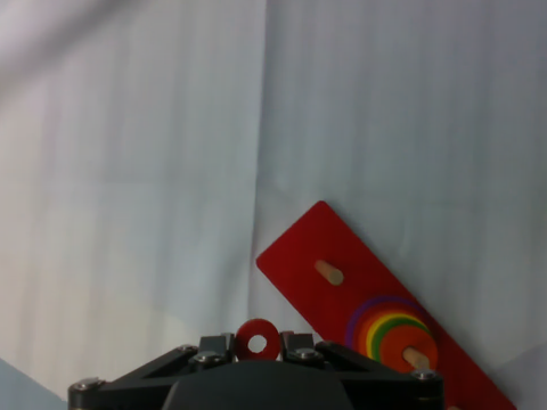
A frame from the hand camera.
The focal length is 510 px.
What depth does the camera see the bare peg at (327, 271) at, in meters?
0.286m

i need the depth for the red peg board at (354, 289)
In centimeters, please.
32.1cm

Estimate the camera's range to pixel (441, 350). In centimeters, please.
32.4cm

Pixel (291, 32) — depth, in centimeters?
34.1cm

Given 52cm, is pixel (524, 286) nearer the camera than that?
yes

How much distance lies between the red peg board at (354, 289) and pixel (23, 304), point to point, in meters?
0.207m

